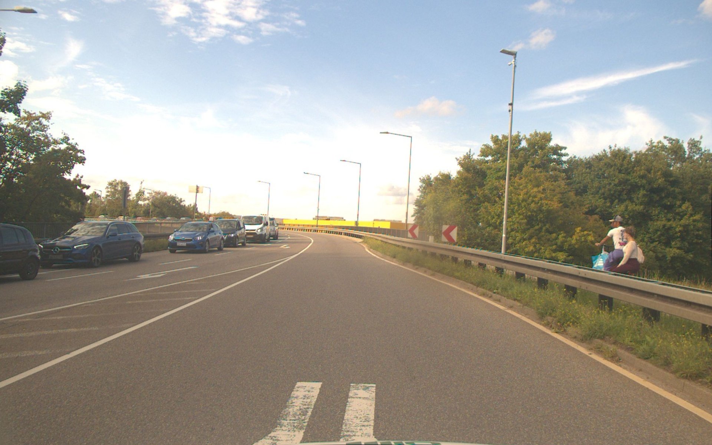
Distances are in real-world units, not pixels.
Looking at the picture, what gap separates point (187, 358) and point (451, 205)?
2875 cm

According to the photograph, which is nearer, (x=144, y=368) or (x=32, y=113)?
(x=144, y=368)

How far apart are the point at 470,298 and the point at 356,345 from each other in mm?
5184

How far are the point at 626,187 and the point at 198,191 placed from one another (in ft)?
97.3

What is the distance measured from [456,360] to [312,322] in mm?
3011

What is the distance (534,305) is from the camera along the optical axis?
9.85m

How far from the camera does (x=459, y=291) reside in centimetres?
1349

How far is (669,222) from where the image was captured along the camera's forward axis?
1580 inches

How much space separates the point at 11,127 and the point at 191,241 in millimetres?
10376

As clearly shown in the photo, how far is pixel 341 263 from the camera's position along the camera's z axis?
72.0 ft

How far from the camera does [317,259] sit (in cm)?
2472

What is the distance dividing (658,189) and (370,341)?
40.9m

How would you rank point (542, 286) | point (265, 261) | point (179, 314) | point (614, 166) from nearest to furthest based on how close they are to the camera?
point (179, 314), point (542, 286), point (265, 261), point (614, 166)

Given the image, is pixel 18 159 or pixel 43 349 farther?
pixel 18 159

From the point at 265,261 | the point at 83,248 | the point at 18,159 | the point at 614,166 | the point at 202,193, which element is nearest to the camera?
the point at 83,248

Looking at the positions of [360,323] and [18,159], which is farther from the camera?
[18,159]

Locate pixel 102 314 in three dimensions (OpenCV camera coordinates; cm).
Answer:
(-412, 145, 952)

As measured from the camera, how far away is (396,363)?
652 centimetres

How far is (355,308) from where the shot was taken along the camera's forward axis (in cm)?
1057

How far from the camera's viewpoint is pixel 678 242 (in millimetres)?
39703

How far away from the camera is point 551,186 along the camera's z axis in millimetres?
41508

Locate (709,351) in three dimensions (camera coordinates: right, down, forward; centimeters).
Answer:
(350, 127, 602)

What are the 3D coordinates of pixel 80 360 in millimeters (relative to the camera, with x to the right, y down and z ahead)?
(-3031, 1456, 6453)
